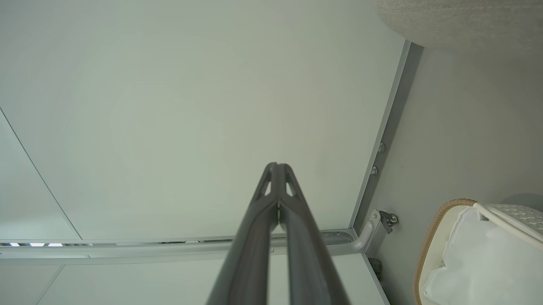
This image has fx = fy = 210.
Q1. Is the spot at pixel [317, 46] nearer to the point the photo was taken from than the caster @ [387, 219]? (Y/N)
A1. Y

